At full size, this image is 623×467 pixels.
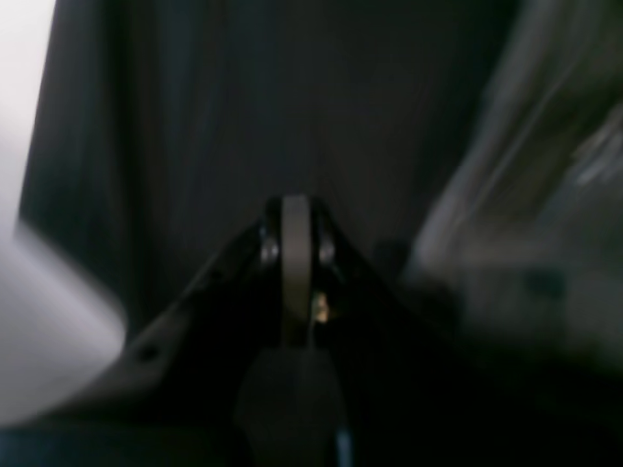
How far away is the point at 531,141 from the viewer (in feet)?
0.586

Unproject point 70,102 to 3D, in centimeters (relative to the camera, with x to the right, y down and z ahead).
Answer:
(-22.6, -12.3, 31.8)

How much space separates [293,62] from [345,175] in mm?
78

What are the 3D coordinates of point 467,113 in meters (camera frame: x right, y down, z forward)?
(0.081, -0.062, 0.188)

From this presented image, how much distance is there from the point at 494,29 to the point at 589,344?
0.541 ft

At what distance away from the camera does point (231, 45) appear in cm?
23.8

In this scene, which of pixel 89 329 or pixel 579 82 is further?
pixel 89 329

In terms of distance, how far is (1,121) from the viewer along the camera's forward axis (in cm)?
36.2

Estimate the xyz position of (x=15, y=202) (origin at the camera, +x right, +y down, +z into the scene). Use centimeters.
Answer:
(-29.8, -3.1, 33.7)

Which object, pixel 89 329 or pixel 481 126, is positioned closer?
pixel 481 126

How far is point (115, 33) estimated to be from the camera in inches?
11.12

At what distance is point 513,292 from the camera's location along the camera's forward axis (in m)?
0.197

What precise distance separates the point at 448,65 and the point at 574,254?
0.114 metres

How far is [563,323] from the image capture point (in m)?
0.189

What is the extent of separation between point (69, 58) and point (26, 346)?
10.77 inches

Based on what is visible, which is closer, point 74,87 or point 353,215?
point 353,215

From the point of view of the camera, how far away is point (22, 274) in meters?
0.332

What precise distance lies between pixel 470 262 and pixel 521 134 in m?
0.071

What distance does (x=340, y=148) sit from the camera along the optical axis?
22.0cm

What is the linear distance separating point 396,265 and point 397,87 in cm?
10.3

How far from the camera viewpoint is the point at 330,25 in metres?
0.207
